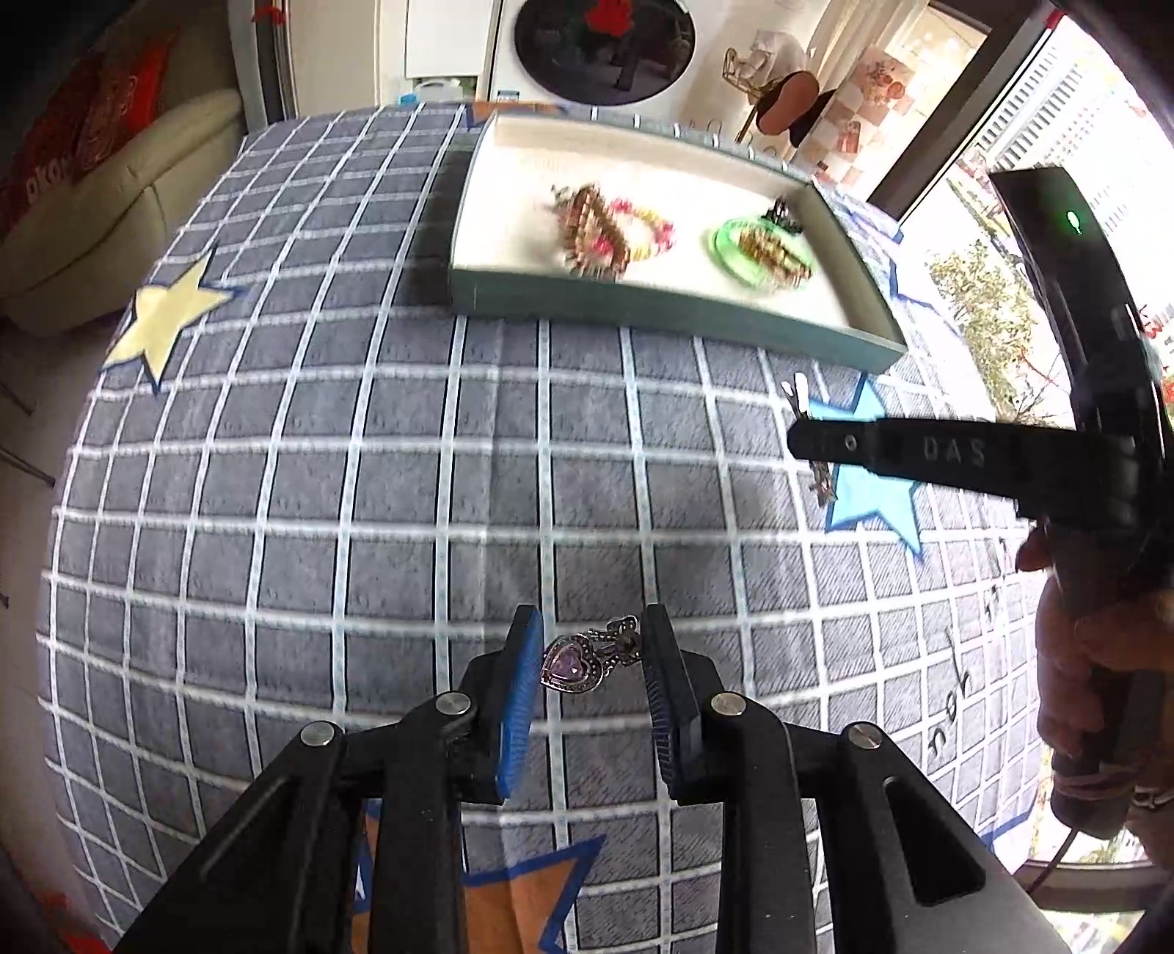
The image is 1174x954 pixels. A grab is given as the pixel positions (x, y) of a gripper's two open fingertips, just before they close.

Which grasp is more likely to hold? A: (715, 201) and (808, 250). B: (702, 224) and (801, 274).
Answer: B

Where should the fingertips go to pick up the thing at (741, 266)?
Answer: [[699, 238], [810, 291]]

